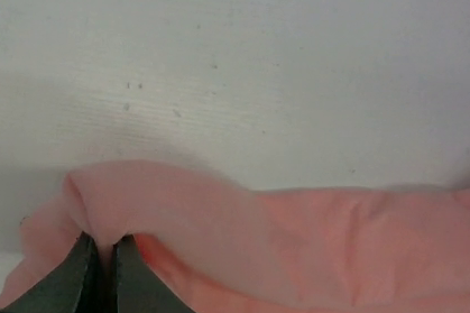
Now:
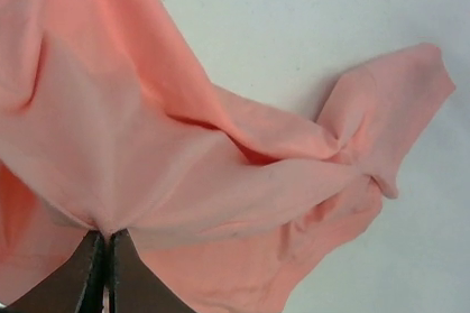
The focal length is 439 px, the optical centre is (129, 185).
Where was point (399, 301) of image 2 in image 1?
out of view
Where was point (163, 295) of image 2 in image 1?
on the gripper
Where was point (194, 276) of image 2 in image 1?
out of view
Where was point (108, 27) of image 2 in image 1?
hidden
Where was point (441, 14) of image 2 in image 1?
out of view
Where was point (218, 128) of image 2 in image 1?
out of view
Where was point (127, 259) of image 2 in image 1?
on the gripper
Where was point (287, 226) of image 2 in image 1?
out of view
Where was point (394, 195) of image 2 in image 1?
out of view
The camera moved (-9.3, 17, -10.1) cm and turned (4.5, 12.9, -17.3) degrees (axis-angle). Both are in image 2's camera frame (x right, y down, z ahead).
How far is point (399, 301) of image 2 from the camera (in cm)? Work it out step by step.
Match in image 1: out of view, so can't triangulate
Estimated depth ≈ 54.3 cm
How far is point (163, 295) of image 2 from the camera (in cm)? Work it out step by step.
Match in image 1: it moves with the camera, so can't triangulate
Estimated depth ≈ 9.0 cm
